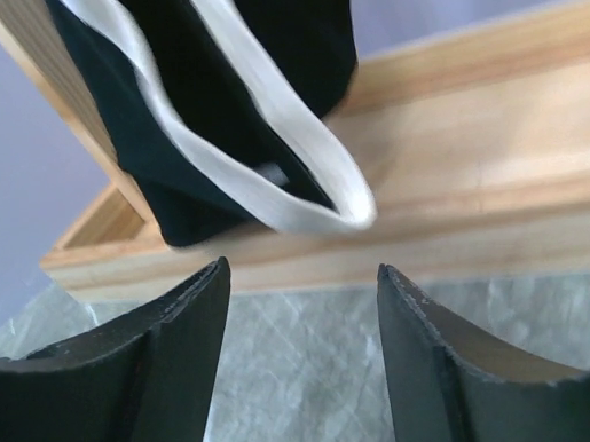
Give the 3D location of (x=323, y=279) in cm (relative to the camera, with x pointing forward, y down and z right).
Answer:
(28.2, 3.7, 1.8)

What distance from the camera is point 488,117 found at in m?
0.345

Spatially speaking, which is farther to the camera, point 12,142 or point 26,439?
point 12,142

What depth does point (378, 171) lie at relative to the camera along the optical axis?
1.160ft

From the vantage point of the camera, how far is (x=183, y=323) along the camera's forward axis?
104 millimetres

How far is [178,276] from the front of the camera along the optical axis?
32.5cm

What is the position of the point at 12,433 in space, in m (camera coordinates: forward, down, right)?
(0.054, 0.025, -0.033)

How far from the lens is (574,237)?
0.676 feet

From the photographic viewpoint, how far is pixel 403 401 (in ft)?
0.331

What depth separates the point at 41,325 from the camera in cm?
39.7

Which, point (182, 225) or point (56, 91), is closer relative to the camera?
point (182, 225)

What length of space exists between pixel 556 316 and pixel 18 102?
45.3 centimetres

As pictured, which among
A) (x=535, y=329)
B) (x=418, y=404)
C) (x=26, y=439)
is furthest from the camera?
(x=535, y=329)

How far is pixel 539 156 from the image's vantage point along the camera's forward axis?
0.948ft

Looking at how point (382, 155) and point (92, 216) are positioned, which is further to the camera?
point (92, 216)

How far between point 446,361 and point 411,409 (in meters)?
0.026

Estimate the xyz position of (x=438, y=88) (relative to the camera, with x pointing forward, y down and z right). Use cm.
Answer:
(40.3, -12.1, 13.1)

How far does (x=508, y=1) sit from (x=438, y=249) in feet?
1.013

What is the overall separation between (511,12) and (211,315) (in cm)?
43.1

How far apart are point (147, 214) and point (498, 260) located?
330 mm

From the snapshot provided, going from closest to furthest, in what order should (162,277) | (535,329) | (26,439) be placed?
(26,439)
(535,329)
(162,277)

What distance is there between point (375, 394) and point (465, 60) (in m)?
0.297

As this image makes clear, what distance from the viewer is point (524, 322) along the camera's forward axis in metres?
0.213
